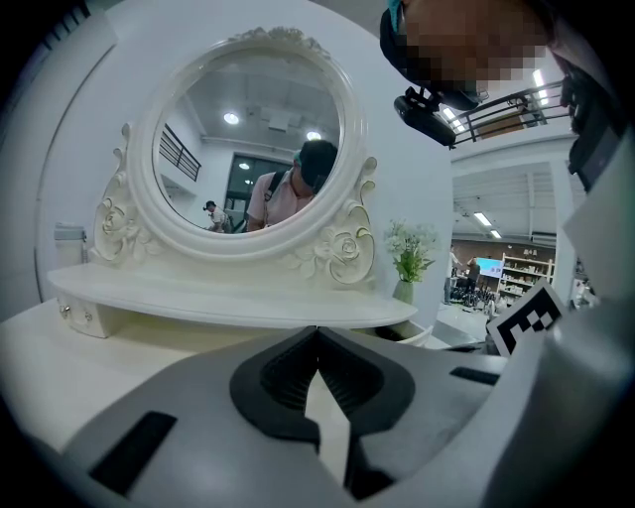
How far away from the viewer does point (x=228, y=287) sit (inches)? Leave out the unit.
9.9
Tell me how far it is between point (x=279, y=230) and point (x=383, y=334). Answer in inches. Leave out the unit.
11.2
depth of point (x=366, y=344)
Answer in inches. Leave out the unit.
3.0
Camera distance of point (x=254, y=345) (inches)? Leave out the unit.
2.9
